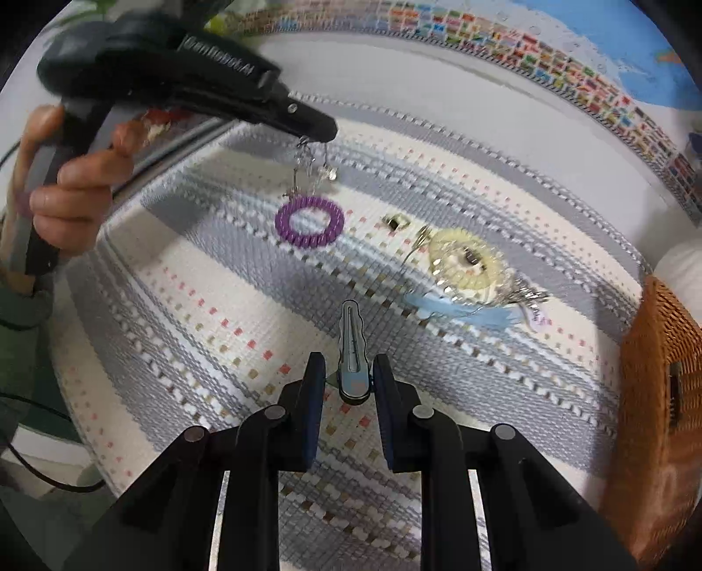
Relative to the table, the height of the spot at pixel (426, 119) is 0.6 inches.
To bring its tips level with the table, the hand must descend 0.6 inches.
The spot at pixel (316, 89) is 0.9 inches above the table.
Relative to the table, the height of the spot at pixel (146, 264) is 0.0 inches.
